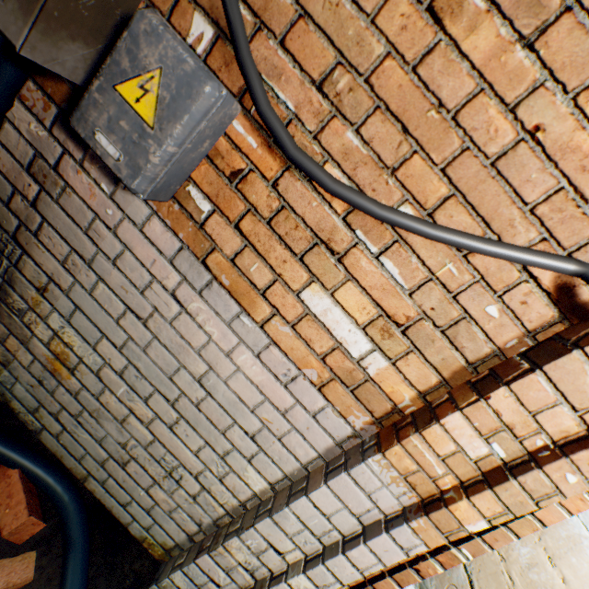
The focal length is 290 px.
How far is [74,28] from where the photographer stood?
793 millimetres

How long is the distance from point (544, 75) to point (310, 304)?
81 cm

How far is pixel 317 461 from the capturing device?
1.16m

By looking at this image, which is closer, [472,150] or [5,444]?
[472,150]

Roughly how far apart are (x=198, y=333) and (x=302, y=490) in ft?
2.35

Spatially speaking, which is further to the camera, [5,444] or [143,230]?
[5,444]

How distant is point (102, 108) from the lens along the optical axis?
0.81 metres

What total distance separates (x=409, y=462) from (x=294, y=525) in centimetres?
53

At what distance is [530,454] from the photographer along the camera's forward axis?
2.79 feet

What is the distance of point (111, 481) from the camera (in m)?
1.42

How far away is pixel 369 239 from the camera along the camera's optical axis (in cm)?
90

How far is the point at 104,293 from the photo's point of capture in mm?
1174

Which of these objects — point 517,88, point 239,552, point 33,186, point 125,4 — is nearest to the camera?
point 517,88

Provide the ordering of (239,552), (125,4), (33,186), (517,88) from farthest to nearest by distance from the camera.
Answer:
1. (239,552)
2. (33,186)
3. (125,4)
4. (517,88)

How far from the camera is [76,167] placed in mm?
1064

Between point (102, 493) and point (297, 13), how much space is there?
208 centimetres

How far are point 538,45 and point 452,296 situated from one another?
61 centimetres

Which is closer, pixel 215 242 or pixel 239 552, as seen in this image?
pixel 215 242

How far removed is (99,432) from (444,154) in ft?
5.71

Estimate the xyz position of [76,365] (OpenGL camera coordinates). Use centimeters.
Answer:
(-95, -31, -129)

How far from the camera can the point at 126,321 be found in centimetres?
119

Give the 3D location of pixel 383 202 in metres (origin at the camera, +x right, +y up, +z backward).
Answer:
(0.26, 0.27, -0.86)

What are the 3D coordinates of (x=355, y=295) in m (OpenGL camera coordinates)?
(0.20, 0.00, -0.96)
